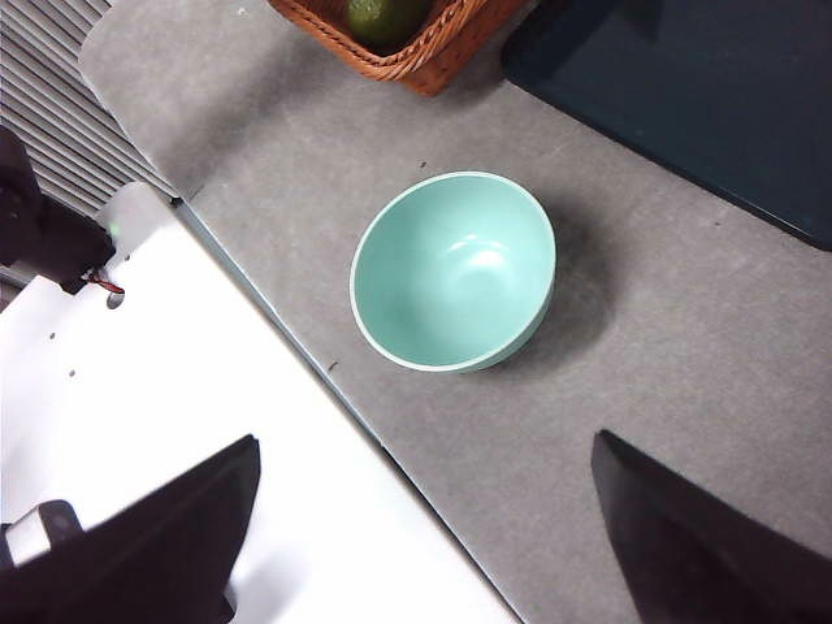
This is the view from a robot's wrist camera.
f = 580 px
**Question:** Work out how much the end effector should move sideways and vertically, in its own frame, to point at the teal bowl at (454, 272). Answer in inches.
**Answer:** Move the gripper 0.7 inches to the right and 1.6 inches down.

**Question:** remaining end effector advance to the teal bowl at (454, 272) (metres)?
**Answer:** Looks like 0.255 metres.

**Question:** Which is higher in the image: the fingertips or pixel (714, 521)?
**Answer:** The fingertips are higher in the image.

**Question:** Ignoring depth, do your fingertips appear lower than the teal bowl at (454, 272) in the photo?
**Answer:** Yes.

